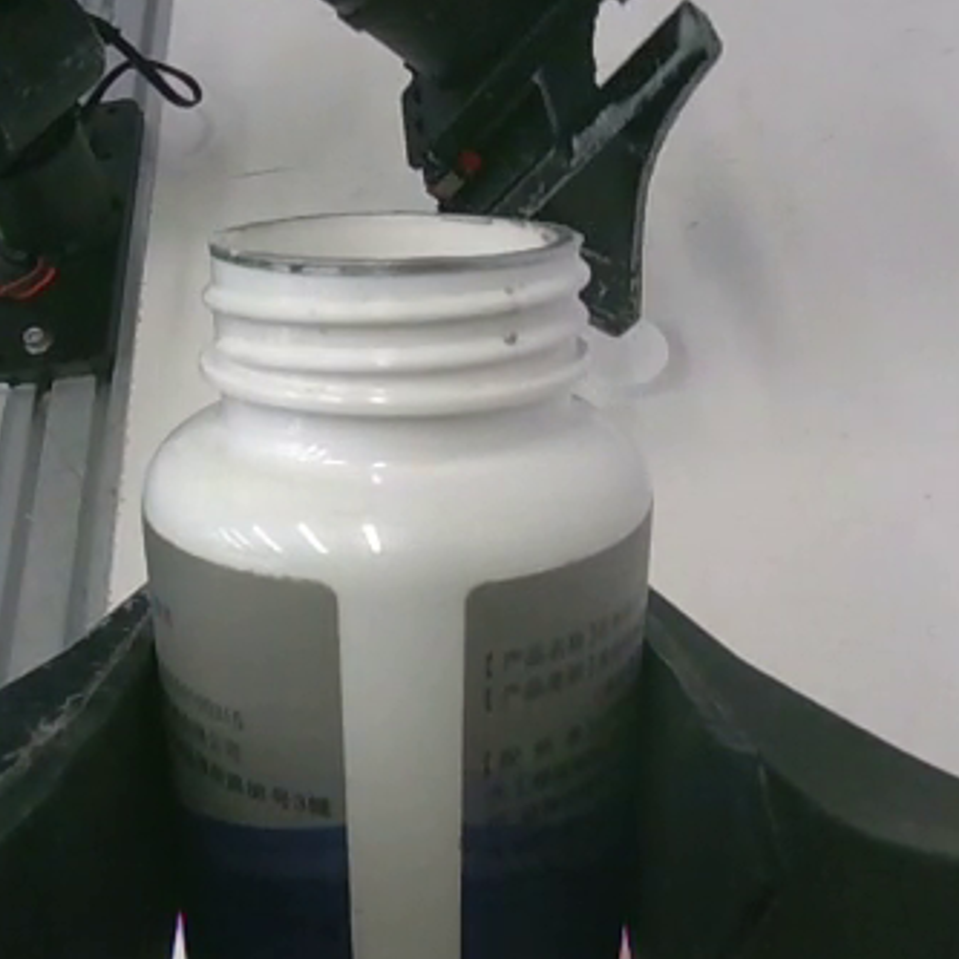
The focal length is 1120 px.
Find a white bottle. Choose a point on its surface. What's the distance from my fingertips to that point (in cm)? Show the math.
Where the fingertips would meet: at (405, 593), depth: about 14.9 cm
White bottle: at (395, 531), depth: about 9.1 cm
Ahead = object depth - fingertip depth = 9.1 - 14.9 = -5.8 cm
Right of the fingertips: about 0.0 cm
Down from the fingertips: about -1.2 cm
Distance = sqrt(ahead^2 + right^2 + down^2) = sqrt((-5.8)^2 + 0.0^2 + (-1.2)^2) = 5.9 cm
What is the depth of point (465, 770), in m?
0.10
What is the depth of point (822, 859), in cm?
6.8
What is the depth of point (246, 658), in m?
0.10
